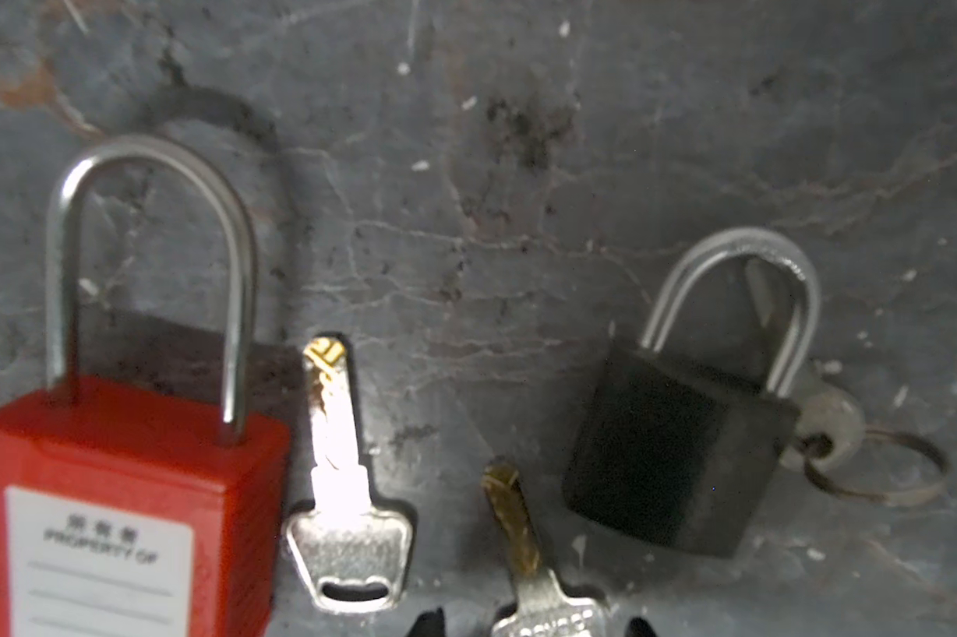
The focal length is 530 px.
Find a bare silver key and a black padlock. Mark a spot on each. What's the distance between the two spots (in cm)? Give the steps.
Bare silver key: at (345, 537), depth ≈ 10.1 cm
Black padlock: at (683, 436), depth ≈ 8.3 cm
Offset across the image ≈ 6.3 cm
Depth offset = 10.1 - 8.3 = 1.8 cm
Distance = √(offset across the image² + depth offset²) = √(6.3² + 1.8²) = 6.6 cm
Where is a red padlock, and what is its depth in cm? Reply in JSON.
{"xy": [127, 485], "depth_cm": 7.6}
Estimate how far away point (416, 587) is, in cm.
10.6
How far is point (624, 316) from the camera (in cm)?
9.1
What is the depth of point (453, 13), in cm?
7.8
